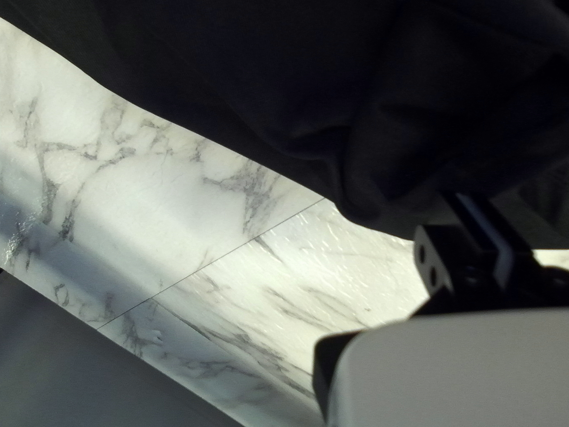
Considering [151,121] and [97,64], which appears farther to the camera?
[151,121]

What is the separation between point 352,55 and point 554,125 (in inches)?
3.06

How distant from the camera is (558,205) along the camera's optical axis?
0.174 metres

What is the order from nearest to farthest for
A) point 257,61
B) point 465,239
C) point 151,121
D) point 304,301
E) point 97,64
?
point 465,239
point 257,61
point 97,64
point 151,121
point 304,301

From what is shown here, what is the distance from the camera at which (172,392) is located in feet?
1.867

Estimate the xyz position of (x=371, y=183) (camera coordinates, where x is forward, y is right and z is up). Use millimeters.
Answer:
(186, 38, 13)

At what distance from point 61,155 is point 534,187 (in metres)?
0.293

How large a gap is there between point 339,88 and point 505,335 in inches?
5.26

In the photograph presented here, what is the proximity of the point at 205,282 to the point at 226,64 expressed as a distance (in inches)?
8.57

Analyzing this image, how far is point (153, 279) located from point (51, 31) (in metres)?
0.232

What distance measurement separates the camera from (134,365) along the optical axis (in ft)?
1.810

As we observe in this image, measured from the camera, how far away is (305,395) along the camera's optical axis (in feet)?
1.518

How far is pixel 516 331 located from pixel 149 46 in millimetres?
193

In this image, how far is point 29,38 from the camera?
240 mm

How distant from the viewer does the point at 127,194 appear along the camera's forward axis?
312mm

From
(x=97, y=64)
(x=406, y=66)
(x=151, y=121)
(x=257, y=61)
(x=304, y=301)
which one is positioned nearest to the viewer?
(x=406, y=66)

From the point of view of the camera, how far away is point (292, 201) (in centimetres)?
26.4

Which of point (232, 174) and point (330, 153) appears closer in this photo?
point (330, 153)

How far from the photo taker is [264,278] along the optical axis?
33.1 centimetres

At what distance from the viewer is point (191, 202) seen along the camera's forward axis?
29.5 centimetres

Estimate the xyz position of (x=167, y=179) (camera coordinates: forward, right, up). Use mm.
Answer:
(286, -78, 23)

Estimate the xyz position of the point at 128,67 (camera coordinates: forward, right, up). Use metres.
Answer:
(0.215, -0.078, 0.073)

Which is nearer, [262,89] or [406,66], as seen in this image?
[406,66]
